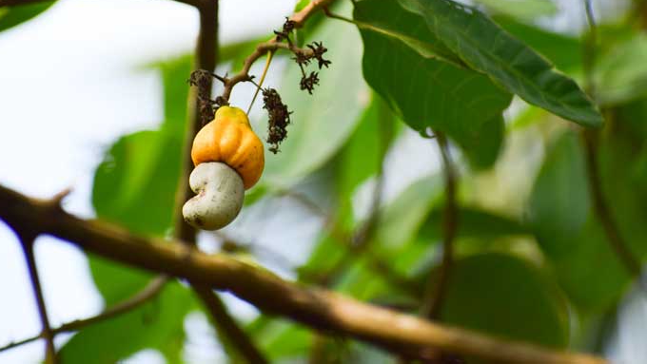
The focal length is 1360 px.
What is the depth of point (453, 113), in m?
0.724
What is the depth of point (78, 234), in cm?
75.0
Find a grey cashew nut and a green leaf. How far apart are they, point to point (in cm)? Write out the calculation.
Grey cashew nut: pixel (213, 196), depth: about 57.2 cm
Green leaf: pixel (499, 55), depth: about 64.8 cm
Offset across the image: about 14.7 cm
Depth offset = 64.8 - 57.2 = 7.6 cm
Total distance = sqrt(offset across the image^2 + depth offset^2) = sqrt(14.7^2 + 7.6^2) = 16.5 cm
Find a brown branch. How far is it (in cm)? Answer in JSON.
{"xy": [83, 321], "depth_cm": 78.3}
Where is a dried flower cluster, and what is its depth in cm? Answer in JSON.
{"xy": [276, 118], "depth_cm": 61.6}
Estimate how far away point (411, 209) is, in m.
1.094
